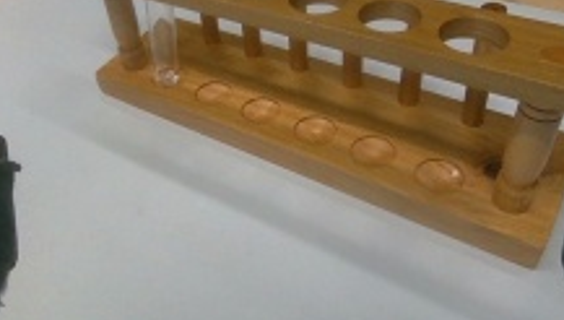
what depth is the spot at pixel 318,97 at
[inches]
11.3
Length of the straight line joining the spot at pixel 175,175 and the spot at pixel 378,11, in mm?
124
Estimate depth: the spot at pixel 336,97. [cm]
28.5
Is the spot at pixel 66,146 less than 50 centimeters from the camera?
Yes.
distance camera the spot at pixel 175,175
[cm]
27.6
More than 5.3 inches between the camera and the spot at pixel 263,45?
Yes.
